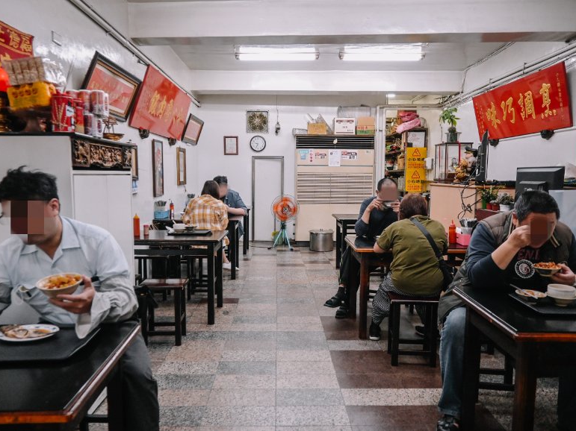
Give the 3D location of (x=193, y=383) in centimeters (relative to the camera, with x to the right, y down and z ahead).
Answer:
(-70, 124, 297)

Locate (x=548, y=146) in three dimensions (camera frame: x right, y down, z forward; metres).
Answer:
(3.23, -0.86, 5.05)

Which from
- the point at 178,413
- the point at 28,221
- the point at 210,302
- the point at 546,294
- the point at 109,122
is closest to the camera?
the point at 28,221

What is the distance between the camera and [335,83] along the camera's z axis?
800 centimetres

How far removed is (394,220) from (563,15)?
2996 millimetres

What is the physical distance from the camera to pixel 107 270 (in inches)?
74.3

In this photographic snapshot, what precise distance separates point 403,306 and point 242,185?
535cm

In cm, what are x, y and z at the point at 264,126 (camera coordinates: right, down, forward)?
(-52, -201, 910)

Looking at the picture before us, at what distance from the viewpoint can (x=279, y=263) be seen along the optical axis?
23.9ft

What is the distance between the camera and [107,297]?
1682 mm

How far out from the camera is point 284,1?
4840 millimetres

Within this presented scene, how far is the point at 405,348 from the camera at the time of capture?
367 cm

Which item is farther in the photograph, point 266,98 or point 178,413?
point 266,98

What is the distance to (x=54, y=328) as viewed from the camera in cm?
161

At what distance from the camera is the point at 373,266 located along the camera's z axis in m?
4.01

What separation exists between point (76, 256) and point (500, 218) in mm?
2382

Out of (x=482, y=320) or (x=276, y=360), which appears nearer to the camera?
(x=482, y=320)

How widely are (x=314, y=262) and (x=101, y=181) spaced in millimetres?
5115

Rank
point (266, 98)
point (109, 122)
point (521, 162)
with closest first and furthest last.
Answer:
1. point (109, 122)
2. point (521, 162)
3. point (266, 98)

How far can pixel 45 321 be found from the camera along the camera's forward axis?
194 centimetres

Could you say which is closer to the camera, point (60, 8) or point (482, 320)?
point (482, 320)

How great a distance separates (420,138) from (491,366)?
6.55 m

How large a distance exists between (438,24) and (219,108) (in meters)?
5.40
